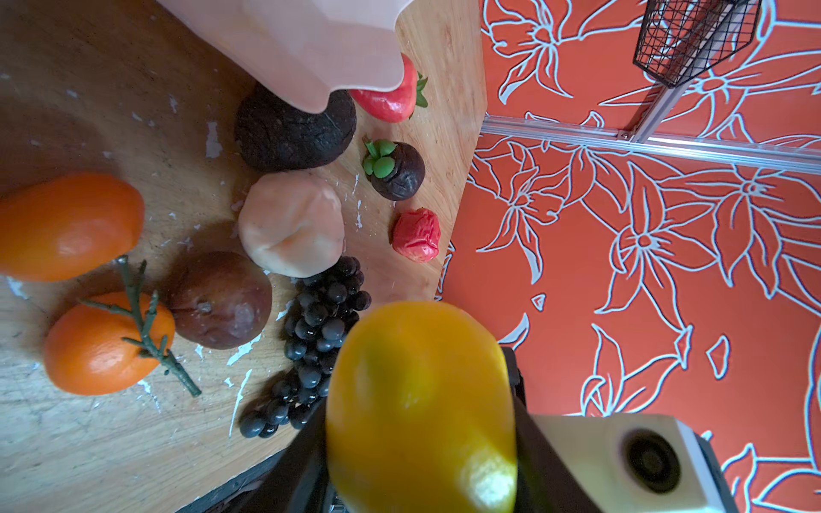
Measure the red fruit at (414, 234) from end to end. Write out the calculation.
Physical size: about 6.8 cm
Edge pixels: (392, 231), (440, 238)
Apparent size = sqrt((440 - 392)^2 + (238 - 231)^2) = 49 px
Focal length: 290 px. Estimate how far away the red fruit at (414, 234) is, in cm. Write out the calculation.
Depth = focal length * physical size / apparent size = 290 * 6.8 / 49 = 40.2 cm
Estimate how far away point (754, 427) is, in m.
0.56
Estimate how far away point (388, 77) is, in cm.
20.4
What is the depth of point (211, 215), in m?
0.18
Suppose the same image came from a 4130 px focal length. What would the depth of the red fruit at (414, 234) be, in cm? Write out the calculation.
Depth = focal length * physical size / apparent size = 4130 * 6.8 / 49 = 573.1 cm
